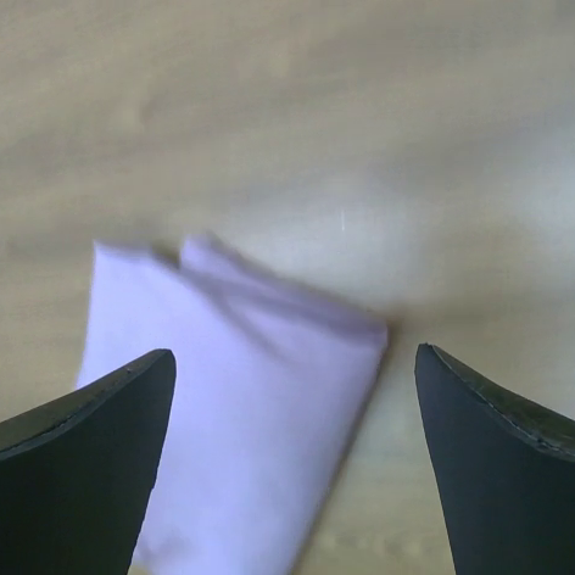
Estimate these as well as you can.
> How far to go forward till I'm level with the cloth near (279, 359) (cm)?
7.5
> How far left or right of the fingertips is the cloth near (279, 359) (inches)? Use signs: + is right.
-0.5
